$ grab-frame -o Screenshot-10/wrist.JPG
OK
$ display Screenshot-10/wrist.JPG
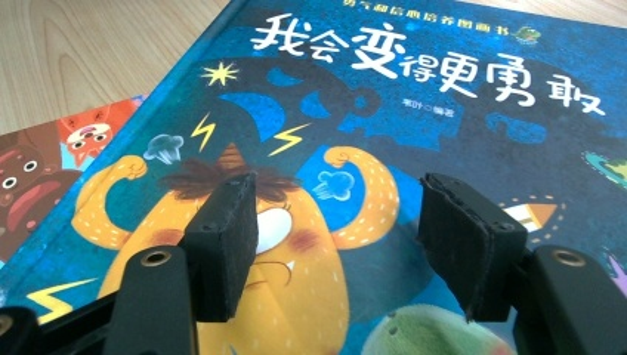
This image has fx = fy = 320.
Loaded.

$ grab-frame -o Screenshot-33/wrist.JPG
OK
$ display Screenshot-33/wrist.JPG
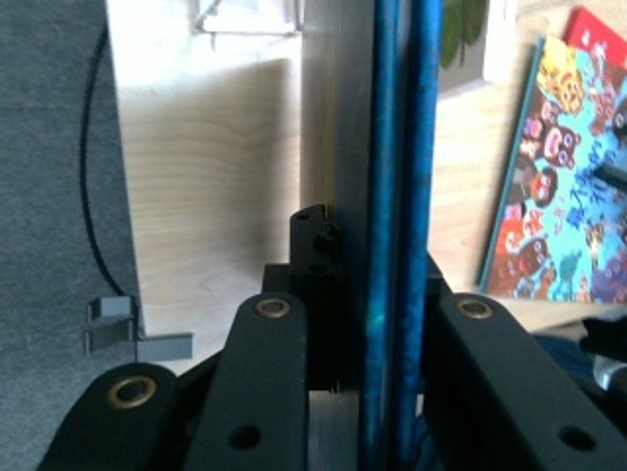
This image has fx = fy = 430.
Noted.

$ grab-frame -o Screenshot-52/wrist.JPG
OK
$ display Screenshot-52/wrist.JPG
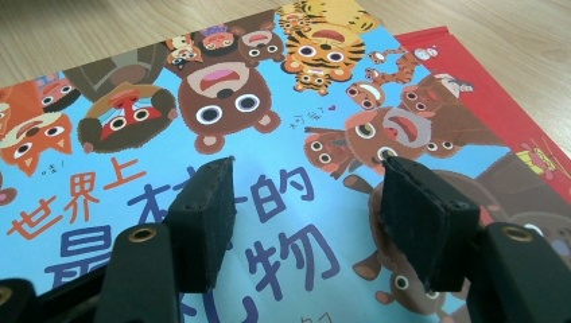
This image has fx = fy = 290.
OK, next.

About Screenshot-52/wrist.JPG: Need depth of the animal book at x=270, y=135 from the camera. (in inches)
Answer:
Close to 5.0 in.
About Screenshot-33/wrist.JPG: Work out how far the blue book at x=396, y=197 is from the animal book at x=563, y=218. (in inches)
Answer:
I get 19.4 in.
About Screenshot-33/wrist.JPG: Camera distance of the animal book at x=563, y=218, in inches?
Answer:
That's 18.9 in.
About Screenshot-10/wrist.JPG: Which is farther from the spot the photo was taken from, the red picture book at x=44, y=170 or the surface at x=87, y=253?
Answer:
The red picture book at x=44, y=170 is the farther one.
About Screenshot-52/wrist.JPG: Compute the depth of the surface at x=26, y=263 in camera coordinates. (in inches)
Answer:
It's roughly 4.0 in from the lens.
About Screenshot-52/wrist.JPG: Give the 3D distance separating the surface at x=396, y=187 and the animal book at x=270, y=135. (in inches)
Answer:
Around 2.4 in.
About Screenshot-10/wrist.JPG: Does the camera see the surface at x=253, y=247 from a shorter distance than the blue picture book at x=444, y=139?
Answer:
yes
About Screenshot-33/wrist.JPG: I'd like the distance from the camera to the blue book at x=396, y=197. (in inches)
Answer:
The blue book at x=396, y=197 sits about 2.6 in away.
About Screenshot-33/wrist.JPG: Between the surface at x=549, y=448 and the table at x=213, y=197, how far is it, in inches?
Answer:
About 12.5 in apart.
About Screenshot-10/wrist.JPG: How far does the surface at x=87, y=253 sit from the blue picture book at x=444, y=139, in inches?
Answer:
They're about 5.5 in apart.
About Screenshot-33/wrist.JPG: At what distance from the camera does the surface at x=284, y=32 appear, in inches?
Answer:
13.3 in.
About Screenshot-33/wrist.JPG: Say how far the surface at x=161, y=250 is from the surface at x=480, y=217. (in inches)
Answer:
Looks like 12.8 in.
